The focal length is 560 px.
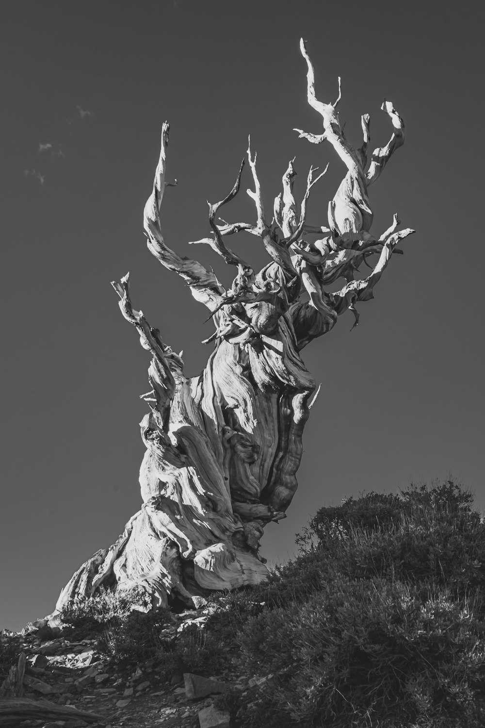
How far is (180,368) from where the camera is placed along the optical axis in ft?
33.8

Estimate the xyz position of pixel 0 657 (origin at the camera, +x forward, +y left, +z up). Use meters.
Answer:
(4.79, 2.08, -2.51)

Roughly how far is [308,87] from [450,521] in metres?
9.72

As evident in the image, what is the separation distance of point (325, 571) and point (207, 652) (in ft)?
4.62

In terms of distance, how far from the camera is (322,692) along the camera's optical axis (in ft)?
11.5

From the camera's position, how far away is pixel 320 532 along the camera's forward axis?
8.30m

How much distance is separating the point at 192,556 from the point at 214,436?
217cm

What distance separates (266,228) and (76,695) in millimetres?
6716

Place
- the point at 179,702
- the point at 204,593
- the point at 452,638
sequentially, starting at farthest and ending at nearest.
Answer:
the point at 204,593 → the point at 179,702 → the point at 452,638

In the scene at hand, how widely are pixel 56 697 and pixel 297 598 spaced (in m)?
2.33

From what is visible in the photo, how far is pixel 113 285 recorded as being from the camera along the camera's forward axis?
9039 millimetres

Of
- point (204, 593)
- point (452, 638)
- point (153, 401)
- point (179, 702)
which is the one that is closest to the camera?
point (452, 638)

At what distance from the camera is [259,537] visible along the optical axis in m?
8.30

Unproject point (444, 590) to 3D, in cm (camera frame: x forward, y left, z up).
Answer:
(420, -152, -170)

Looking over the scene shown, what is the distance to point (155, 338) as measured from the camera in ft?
31.0

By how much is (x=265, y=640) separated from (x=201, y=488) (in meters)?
3.88

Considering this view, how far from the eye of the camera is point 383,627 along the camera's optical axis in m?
3.59

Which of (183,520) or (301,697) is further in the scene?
(183,520)

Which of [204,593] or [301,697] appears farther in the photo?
[204,593]

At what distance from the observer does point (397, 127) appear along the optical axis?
11.5 metres

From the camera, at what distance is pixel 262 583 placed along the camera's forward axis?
21.5ft

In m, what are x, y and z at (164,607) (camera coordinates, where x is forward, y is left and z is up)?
(6.10, 0.86, -2.66)

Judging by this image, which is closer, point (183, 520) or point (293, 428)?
point (183, 520)
